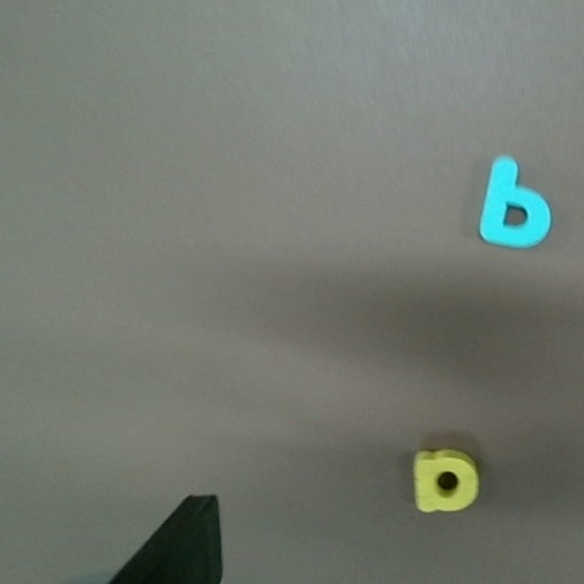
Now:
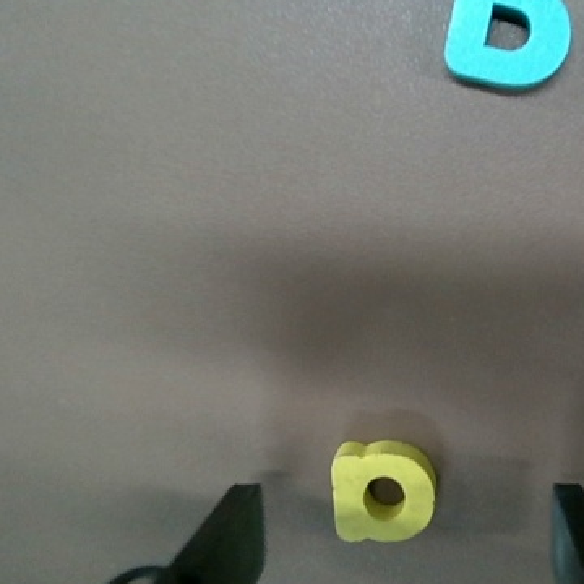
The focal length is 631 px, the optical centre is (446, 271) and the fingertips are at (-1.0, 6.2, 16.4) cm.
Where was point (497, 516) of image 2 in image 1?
[514, 493]
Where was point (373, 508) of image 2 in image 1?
[440, 491]
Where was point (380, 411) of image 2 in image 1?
[442, 431]
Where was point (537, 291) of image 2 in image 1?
[534, 356]
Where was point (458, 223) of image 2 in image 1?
[487, 314]
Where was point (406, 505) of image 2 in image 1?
[461, 488]
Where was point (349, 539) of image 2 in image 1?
[425, 510]
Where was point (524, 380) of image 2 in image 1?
[529, 410]
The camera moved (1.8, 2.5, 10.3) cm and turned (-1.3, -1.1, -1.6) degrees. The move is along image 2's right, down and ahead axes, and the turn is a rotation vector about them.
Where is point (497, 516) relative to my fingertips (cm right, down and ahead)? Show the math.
Same point in image 1: (514, 493)
Lens distortion: small
Corrected for the turn = (514, 493) rotated by (1.3, 1.1, 1.6) degrees = (520, 479)
Shift in y = 479 − 516 = -37 px
Pixels from centre = 479 − 271 = 208 px
Depth = (focal length × move down − pixels from centre × move ahead) / shift = (631 × 2.5 − 208 × 10.3) / (-37) = (1577.5 − 2142.4) / (-37) = -564.9 / (-37) = 15.3 cm
Right of the camera = (x − centre x) × depth / focal length = (497 − 446) × 15.3 / 631 = 1.2 cm
Down from the camera = (y − centre y) × depth / focal length = (516 − 271) × 15.3 / 631 = 5.9 cm
From the fingertips = (right, down, depth) − fingertips = (1.2, 5.9, 15.3) − (-1.0, 6.2, 16.4) = (2.2, -0.3, -1.1) cm
Between the fingers? maybe
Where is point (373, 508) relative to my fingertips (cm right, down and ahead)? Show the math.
Same point in image 1: (440, 491)
Lens distortion: small
Corrected for the turn = (440, 491) rotated by (1.3, 1.1, 1.6) degrees = (446, 475)
Shift in x = 446 − 373 = 73 px
Pixels from centre = 446 − 446 = 0 px
Depth = (focal length × move right − pixels from centre × move ahead) / shift = (631 × 1.8 − 0 × 10.3) / 73 = (1135.8 − 0) / 73 = 1135.8 / 73 = 15.6 cm
Right of the camera = (x − centre x) × depth / focal length = (373 − 446) × 15.6 / 631 = -1.8 cm
Down from the camera = (y − centre y) × depth / focal length = (508 − 271) × 15.6 / 631 = 5.9 cm
From the fingertips = (right, down, depth) − fingertips = (-1.8, 5.9, 15.6) − (-1.0, 6.2, 16.4) = (-0.8, -0.3, -0.8) cm
Between the fingers? yes
